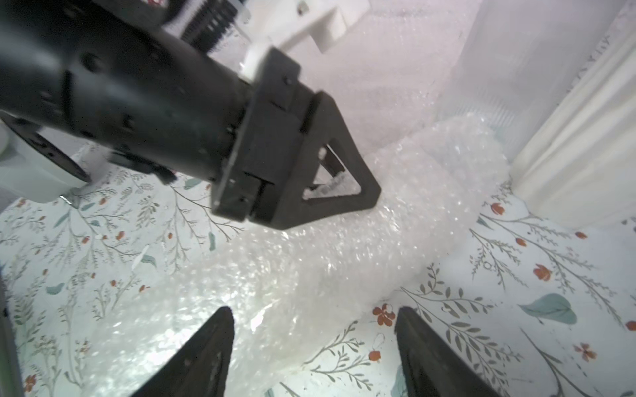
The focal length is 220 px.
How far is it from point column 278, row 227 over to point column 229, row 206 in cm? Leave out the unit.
3

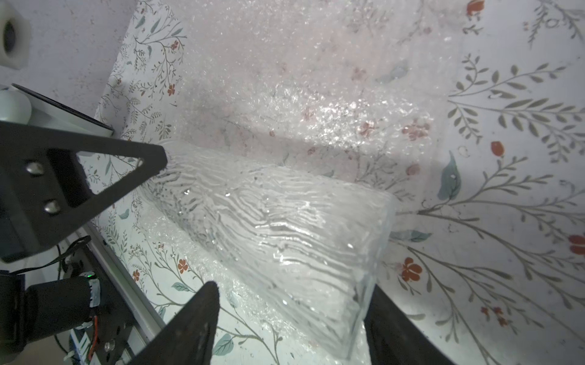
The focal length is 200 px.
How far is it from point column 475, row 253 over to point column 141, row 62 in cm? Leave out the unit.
52

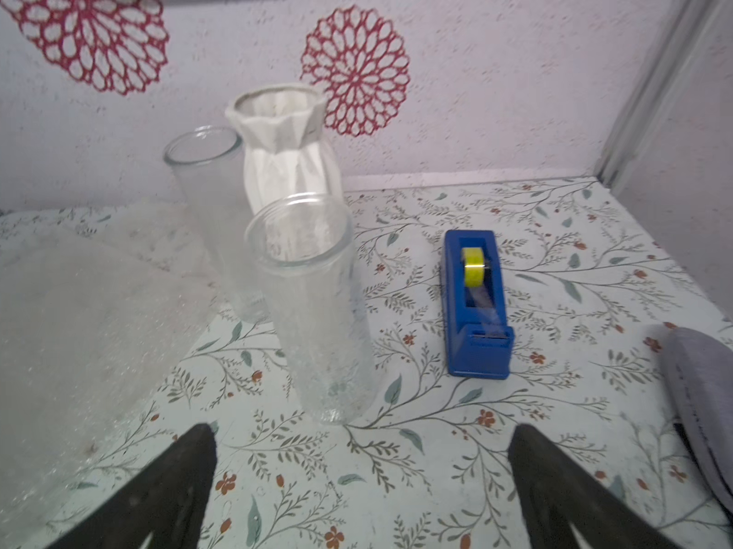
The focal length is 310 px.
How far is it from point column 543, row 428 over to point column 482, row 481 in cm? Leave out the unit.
8

